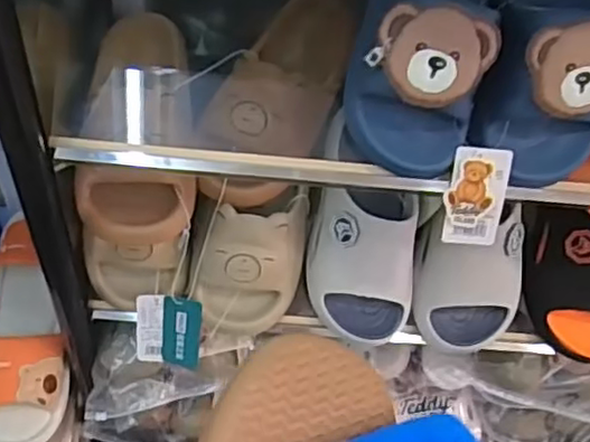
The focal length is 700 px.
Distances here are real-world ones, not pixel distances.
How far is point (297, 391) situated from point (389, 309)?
17.46 inches

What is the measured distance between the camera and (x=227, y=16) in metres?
0.977

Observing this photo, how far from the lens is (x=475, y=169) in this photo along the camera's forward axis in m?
0.595

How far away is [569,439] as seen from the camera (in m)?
0.974

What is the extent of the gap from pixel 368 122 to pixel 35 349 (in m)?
0.520

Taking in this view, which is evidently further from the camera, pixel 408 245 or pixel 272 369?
pixel 408 245

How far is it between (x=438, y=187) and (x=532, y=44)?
13.5 centimetres

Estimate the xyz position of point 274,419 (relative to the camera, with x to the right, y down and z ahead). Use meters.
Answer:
(-0.010, 0.099, 0.344)

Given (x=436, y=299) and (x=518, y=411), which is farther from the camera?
(x=518, y=411)

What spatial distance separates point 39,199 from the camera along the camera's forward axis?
607 millimetres

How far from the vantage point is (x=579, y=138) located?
60.7 cm

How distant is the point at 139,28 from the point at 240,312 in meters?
0.335

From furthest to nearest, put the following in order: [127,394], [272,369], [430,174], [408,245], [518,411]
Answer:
1. [518,411]
2. [127,394]
3. [408,245]
4. [430,174]
5. [272,369]

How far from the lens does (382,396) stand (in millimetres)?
391

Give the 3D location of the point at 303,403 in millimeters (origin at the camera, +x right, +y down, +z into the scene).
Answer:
(4, 94, 356)

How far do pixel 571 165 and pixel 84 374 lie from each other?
0.605 m

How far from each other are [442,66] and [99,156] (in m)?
0.297

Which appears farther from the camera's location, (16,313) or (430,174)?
(16,313)

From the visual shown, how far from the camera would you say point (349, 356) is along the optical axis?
0.394 m

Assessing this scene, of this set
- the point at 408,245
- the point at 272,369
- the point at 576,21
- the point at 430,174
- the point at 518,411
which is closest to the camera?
the point at 272,369

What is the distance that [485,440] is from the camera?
3.162 feet

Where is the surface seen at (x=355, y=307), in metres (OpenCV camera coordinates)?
(0.067, 0.098, 0.789)

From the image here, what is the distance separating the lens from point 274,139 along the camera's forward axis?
717 mm
